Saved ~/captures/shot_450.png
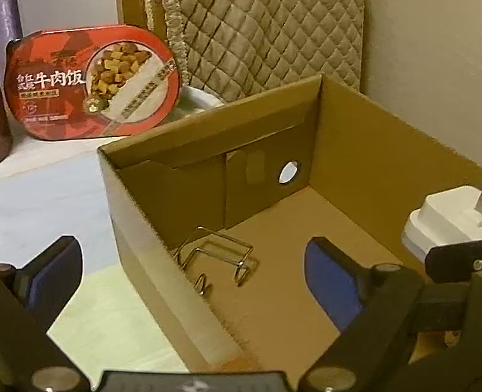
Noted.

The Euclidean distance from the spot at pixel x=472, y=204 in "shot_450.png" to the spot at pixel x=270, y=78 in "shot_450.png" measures five hundred forty-one millimetres.
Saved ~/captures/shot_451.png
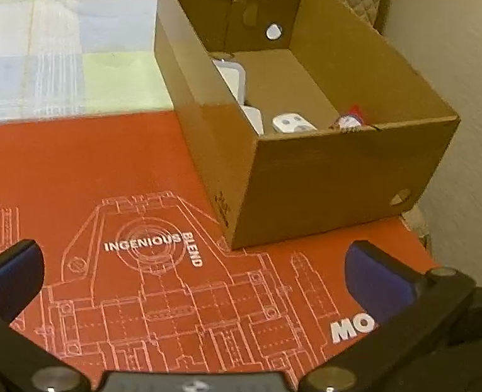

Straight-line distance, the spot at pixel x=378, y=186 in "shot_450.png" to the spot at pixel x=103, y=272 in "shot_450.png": two hundred forty-eight millimetres.
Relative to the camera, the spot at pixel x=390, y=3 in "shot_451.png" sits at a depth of one thousand sixty-two millimetres.
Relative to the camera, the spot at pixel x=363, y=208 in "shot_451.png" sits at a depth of four hundred forty-seven millimetres.
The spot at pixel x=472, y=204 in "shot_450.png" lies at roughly two hundred thirty-five millimetres from the camera.
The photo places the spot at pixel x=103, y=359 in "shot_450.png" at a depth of three hundred twenty-nine millimetres.
